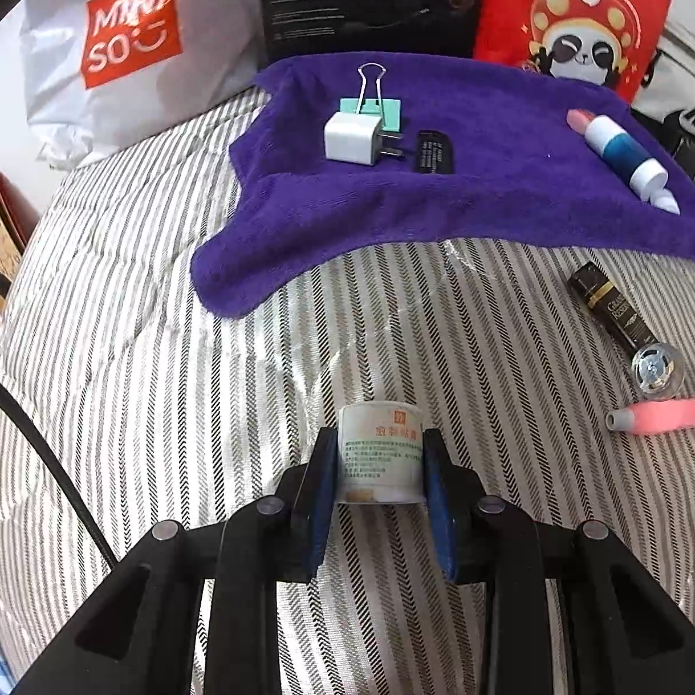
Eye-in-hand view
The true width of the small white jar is 2.5 cm.
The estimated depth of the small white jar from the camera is 10.0 cm.
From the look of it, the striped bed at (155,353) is 13.9 cm from the camera.
